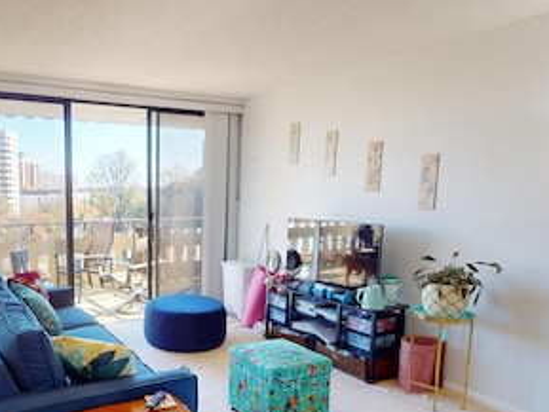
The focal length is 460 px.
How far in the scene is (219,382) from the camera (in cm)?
323

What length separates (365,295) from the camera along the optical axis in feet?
11.7

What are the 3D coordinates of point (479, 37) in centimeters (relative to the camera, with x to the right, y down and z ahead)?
(121, -105, 354)

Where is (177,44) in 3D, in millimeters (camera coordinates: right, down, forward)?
(-699, -1114, 3229)

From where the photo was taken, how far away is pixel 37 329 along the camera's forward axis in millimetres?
1654

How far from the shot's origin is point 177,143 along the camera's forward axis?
5.14 meters

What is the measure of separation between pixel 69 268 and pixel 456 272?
327cm

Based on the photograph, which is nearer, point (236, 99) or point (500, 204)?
point (500, 204)

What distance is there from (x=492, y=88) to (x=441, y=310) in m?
1.45

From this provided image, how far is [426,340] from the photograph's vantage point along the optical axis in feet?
12.0

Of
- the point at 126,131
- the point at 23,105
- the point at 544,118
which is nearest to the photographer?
the point at 544,118

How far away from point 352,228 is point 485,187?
0.86 m

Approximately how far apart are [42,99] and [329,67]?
255cm

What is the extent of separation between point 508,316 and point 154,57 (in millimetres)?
2975

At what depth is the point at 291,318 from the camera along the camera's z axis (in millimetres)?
4161

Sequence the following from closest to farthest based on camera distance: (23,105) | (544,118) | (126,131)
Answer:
(544,118) → (23,105) → (126,131)

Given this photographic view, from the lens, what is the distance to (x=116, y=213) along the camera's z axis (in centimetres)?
487

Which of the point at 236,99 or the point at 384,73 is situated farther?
the point at 236,99

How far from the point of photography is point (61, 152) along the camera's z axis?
4152mm

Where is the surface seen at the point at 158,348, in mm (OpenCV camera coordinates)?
(-1000, 1232, 3755)

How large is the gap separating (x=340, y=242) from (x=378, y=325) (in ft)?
2.28

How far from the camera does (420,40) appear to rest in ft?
12.0
